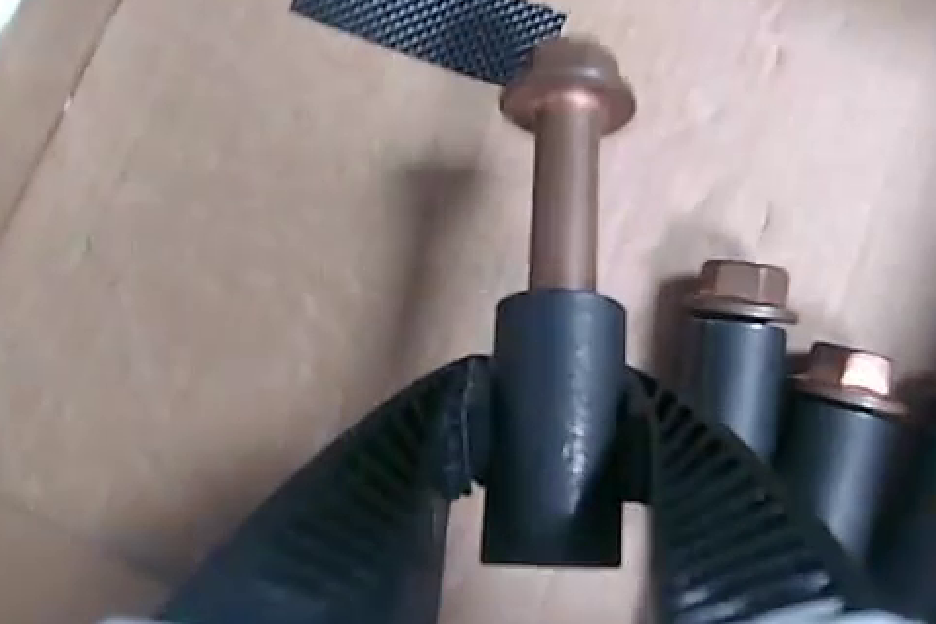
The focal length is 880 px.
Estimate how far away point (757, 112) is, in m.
0.171
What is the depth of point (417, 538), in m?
0.094
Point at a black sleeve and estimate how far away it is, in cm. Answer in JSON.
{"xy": [553, 470], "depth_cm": 12.1}
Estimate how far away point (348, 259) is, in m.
0.163
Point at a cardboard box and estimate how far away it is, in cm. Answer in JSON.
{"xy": [239, 245], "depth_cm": 16.2}
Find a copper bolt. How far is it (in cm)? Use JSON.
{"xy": [569, 177], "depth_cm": 13.4}
